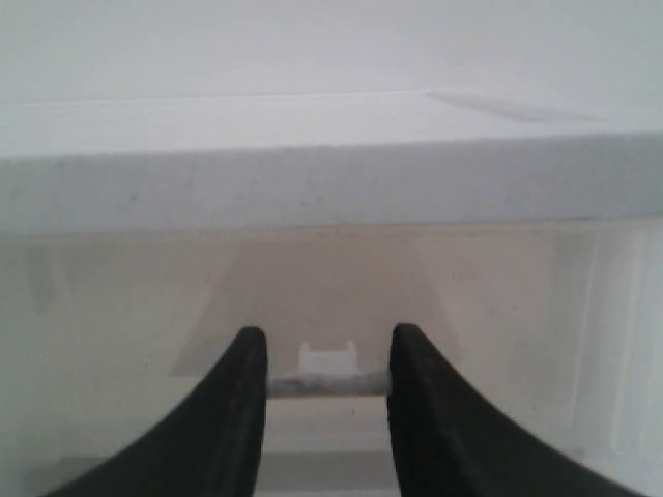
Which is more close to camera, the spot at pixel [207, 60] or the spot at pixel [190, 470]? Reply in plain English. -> Out of the spot at pixel [207, 60] and the spot at pixel [190, 470], closest to the camera is the spot at pixel [190, 470].
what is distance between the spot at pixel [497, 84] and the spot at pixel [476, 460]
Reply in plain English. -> Taking depth into account, the spot at pixel [497, 84] and the spot at pixel [476, 460] are 0.303 m apart.
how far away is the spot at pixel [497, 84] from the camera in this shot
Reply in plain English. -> From the lens, the spot at pixel [497, 84] is about 0.329 m away.
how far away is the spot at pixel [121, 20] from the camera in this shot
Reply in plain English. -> The camera is separated from the spot at pixel [121, 20] by 0.323 m.
